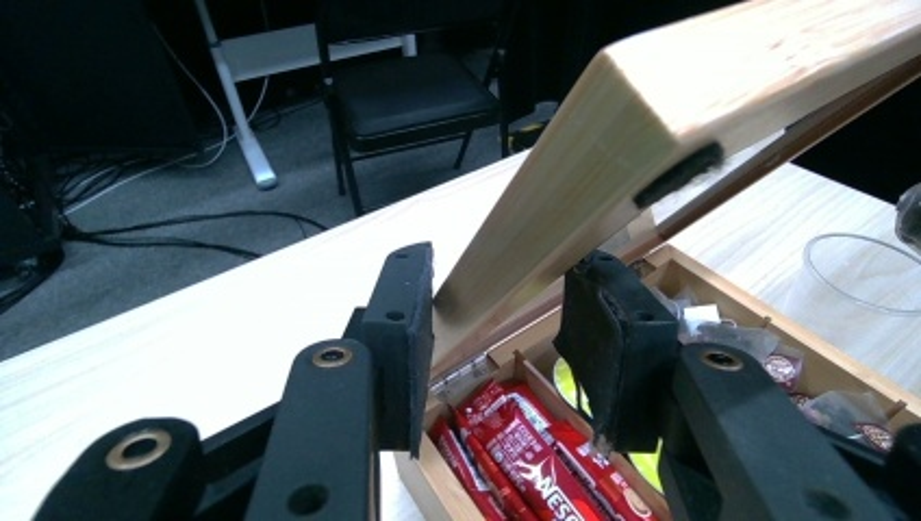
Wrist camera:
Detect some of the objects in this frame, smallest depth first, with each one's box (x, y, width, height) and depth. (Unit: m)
1. red coffee stick packet: [550, 421, 106, 100], 0.212 m
2. red coffee stick packet: [456, 415, 81, 106], 0.216 m
3. red coffee stick packet: [471, 402, 133, 119], 0.228 m
4. red coffee stick packet: [430, 417, 78, 104], 0.247 m
5. wooden box: [395, 245, 526, 274], 0.272 m
6. clear plastic cup: [782, 232, 139, 139], 0.310 m
7. black chair: [315, 0, 200, 215], 1.181 m

